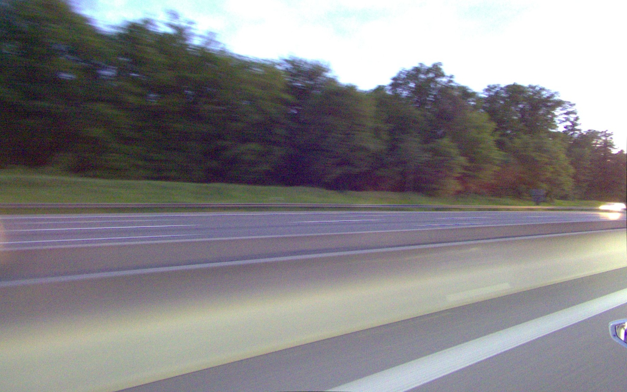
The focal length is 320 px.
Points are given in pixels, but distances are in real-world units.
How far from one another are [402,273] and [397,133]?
51.5 meters

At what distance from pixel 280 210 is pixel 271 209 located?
0.80m

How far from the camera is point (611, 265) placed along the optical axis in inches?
287

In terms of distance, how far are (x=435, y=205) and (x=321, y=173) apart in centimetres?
1502

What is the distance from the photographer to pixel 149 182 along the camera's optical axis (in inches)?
1215

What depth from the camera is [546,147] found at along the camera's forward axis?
61.8 m

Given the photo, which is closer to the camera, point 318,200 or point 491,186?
point 318,200

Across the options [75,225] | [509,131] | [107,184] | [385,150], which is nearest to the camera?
[75,225]

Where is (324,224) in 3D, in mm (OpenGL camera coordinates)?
(457, -1323, -16860)

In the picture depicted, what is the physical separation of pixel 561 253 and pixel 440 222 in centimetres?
1421

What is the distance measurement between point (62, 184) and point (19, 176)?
3170mm

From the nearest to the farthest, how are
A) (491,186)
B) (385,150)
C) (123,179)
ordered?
(123,179) → (385,150) → (491,186)

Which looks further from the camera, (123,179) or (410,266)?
(123,179)

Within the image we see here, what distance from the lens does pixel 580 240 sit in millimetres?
6878

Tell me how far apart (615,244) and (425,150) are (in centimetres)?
4498

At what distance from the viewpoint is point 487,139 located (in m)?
51.4

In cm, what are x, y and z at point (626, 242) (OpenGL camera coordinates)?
(798, -109, -827)

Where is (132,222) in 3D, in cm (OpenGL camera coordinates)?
(-937, -121, -1645)

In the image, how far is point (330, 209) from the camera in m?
33.0

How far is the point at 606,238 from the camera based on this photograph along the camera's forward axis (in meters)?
7.67

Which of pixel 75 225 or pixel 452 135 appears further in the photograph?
pixel 452 135

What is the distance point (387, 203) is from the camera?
135 ft

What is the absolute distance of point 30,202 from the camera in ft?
74.1
